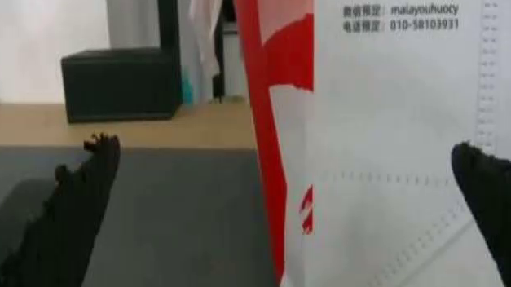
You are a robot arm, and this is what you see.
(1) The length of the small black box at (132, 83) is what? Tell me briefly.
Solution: The estimated length of the small black box at (132, 83) is 212 millimetres.
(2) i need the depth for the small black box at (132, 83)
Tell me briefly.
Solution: The estimated depth of the small black box at (132, 83) from the camera is 733 millimetres.
